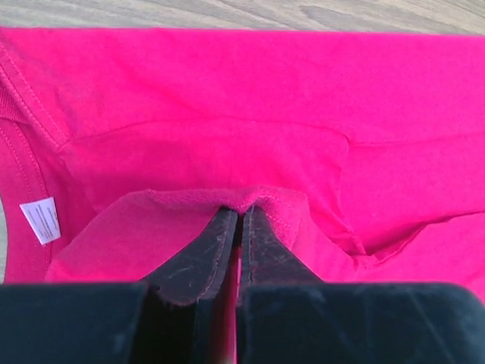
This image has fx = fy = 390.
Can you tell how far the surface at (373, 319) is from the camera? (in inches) 1.3 in
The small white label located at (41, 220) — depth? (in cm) 23.7 cm
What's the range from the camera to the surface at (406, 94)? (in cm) 33.2 cm
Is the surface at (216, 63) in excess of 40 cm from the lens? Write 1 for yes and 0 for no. 0
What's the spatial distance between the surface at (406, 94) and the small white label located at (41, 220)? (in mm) 297 mm
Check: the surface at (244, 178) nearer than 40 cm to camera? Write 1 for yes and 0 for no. 1
